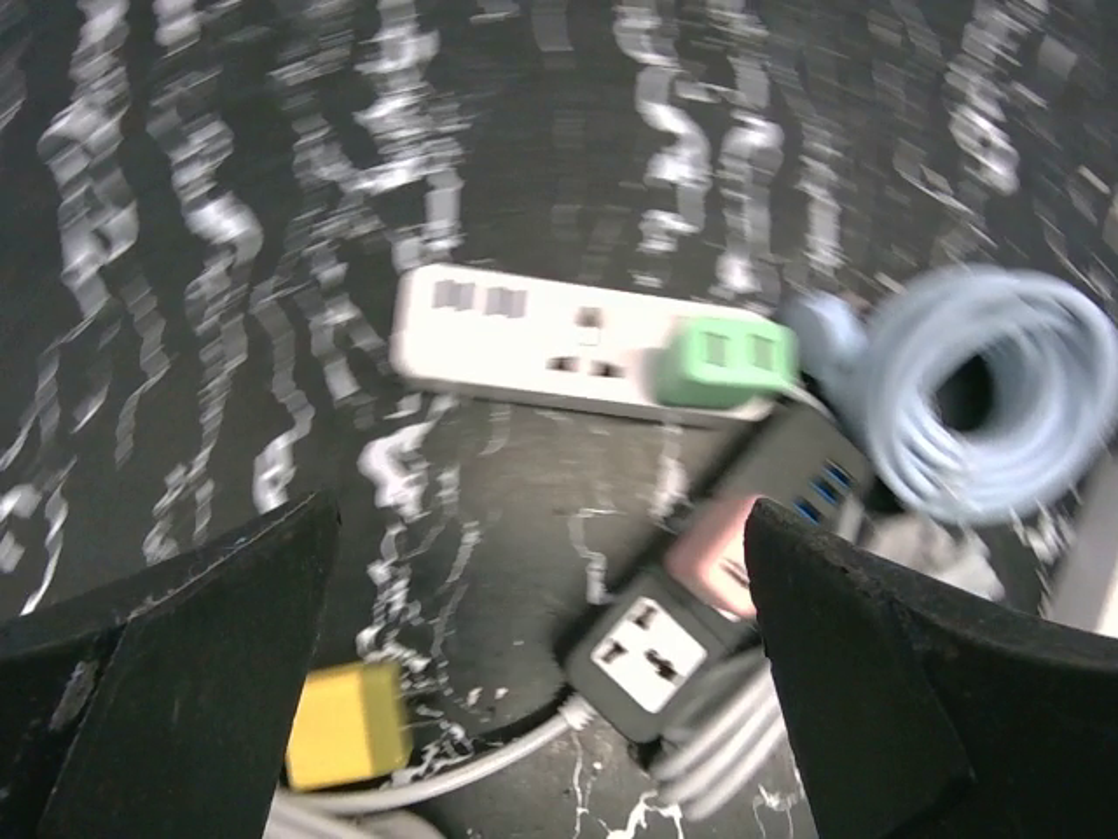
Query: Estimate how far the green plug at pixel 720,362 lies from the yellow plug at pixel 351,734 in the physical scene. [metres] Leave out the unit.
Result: 0.200
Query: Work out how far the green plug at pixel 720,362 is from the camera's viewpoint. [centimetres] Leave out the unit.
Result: 24.8
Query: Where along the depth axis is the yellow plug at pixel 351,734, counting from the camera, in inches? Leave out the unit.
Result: 10.4
